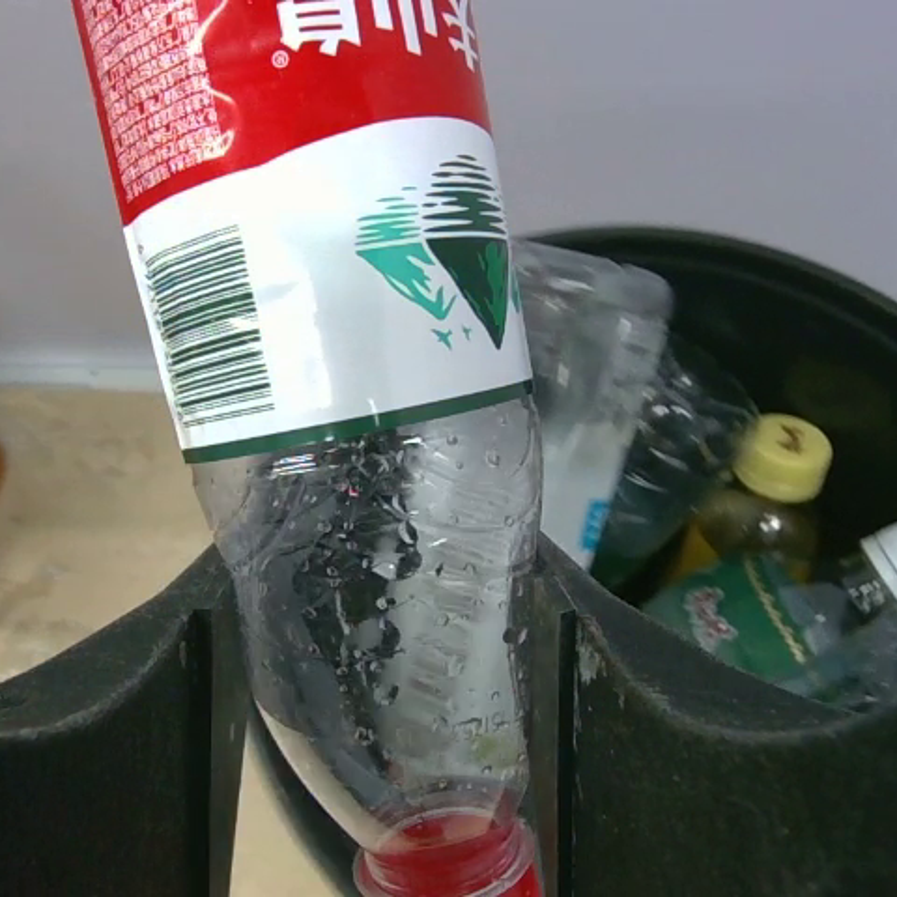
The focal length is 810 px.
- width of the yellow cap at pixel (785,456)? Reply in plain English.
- Something like 3.0 cm.
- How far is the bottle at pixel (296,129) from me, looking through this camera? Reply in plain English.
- Roughly 10.4 cm.
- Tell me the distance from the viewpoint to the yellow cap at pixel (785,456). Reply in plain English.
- 28.6 cm.
